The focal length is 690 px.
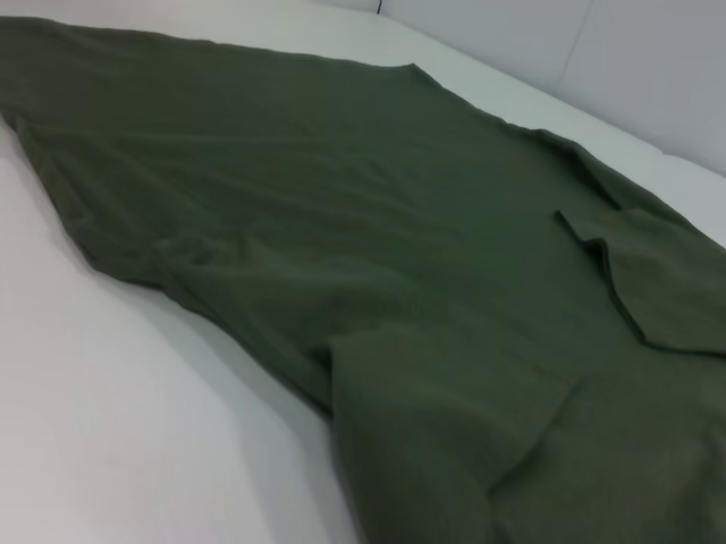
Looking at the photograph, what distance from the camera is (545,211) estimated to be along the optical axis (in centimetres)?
54.5

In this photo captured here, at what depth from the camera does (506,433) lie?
0.281 meters

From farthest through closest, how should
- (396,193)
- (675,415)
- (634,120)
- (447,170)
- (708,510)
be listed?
(634,120), (447,170), (396,193), (675,415), (708,510)

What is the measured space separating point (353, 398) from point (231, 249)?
120 mm

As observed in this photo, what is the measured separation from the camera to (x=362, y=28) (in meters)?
1.073

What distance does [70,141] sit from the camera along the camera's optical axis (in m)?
0.417

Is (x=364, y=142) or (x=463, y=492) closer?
(x=463, y=492)

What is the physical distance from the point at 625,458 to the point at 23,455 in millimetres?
232

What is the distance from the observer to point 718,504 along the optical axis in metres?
0.285

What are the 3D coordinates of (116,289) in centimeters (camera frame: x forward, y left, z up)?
(30.1, 10.4, -0.6)

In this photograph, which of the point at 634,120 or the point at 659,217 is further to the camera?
the point at 634,120

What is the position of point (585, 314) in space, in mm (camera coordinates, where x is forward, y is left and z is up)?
(407, -135, -22)

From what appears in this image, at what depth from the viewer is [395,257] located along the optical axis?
39.8cm

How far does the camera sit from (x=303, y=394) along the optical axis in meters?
0.274

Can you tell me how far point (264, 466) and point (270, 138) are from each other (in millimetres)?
335

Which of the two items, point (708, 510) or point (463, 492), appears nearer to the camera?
point (463, 492)

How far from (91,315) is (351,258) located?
0.146m

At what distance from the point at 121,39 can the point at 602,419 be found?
0.538 m

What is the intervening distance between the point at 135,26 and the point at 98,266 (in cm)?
48.4

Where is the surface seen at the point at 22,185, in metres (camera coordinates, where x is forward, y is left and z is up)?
(0.361, 0.172, 0.048)

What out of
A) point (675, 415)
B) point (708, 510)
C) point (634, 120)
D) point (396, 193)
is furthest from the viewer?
point (634, 120)

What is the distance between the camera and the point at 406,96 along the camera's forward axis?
760 mm

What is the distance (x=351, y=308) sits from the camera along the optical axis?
12.79 inches
